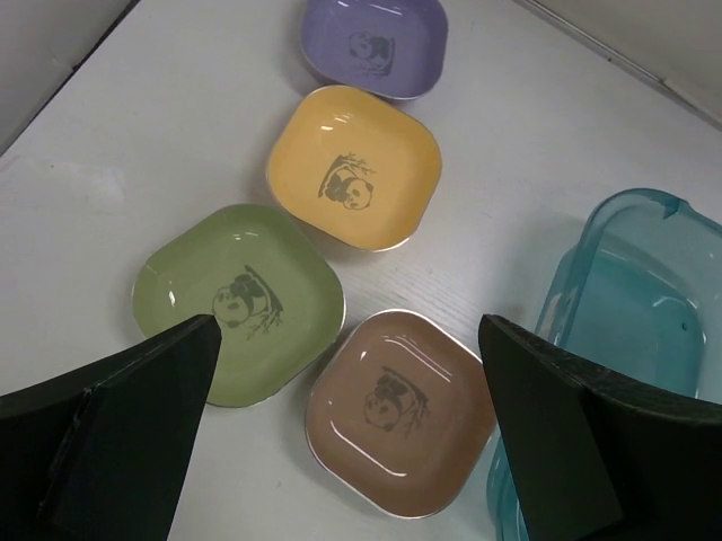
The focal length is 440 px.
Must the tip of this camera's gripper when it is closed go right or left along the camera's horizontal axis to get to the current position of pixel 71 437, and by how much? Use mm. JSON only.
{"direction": "left", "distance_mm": 45}

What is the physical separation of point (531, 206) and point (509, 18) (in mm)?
236

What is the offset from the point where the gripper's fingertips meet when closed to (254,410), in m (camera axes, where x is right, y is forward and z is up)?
(-0.082, 0.205, -0.092)

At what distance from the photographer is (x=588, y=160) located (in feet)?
1.60

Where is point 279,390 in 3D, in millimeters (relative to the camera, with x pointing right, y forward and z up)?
(-64, 331, -85)

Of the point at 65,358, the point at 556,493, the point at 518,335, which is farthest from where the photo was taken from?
the point at 65,358

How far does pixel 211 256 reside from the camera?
369 millimetres

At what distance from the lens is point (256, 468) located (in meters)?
0.34

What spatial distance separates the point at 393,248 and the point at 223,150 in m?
0.18

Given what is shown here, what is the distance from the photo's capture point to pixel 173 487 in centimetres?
11.6

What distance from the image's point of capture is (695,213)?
39.8 cm

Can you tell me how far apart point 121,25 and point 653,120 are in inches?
23.13

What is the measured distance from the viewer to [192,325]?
5.23 inches

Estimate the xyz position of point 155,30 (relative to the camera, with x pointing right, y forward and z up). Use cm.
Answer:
(-19.7, 41.1, 23.2)

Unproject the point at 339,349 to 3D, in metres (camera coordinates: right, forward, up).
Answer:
(-0.022, 0.380, -0.063)

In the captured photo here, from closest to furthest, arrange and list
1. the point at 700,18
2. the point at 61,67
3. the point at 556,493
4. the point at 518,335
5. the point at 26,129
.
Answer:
the point at 556,493, the point at 518,335, the point at 26,129, the point at 61,67, the point at 700,18

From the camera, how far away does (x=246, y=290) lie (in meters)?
0.37

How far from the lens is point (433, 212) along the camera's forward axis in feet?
1.41

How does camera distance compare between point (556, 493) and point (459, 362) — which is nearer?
point (556, 493)

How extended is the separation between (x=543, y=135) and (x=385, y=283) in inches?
9.94

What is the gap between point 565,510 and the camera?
0.09 m

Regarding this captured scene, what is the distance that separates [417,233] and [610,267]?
214 millimetres

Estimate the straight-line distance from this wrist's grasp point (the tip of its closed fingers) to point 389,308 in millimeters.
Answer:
251

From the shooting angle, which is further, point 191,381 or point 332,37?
point 332,37

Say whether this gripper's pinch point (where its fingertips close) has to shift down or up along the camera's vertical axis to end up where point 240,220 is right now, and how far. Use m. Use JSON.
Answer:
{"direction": "up", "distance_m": 0.063}

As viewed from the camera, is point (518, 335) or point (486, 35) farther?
point (486, 35)

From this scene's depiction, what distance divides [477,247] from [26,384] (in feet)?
1.29
